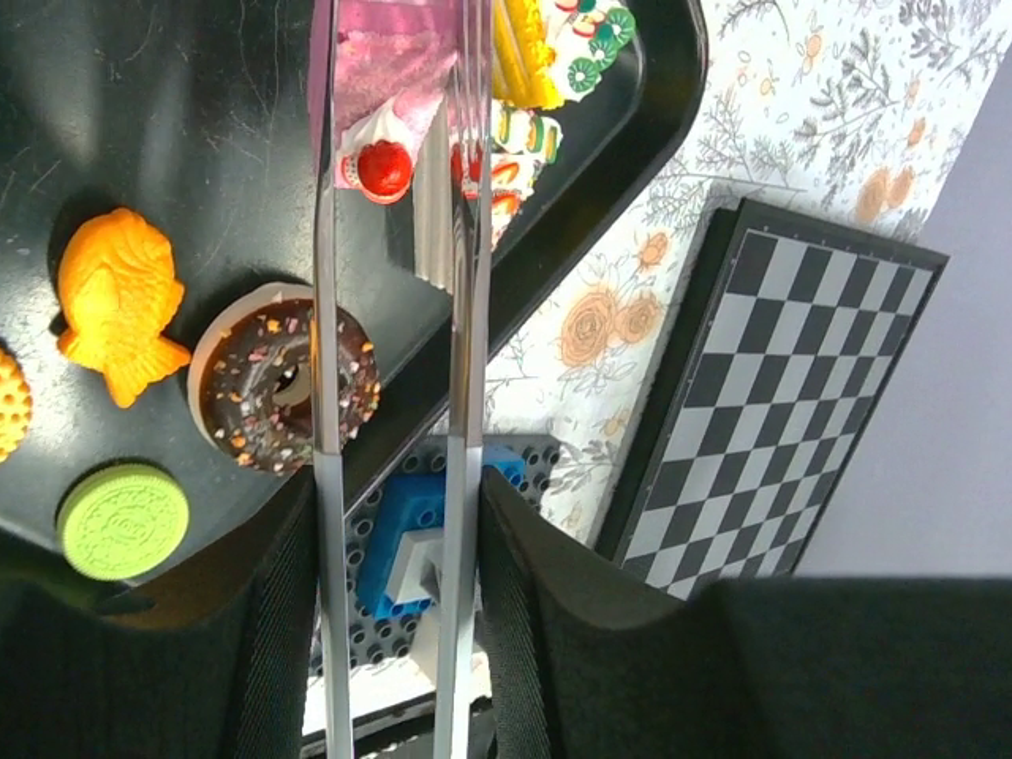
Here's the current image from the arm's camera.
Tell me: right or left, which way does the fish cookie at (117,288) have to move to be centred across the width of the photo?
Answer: Right
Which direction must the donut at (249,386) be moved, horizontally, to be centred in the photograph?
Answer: Right
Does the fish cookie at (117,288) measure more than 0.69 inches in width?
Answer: Yes
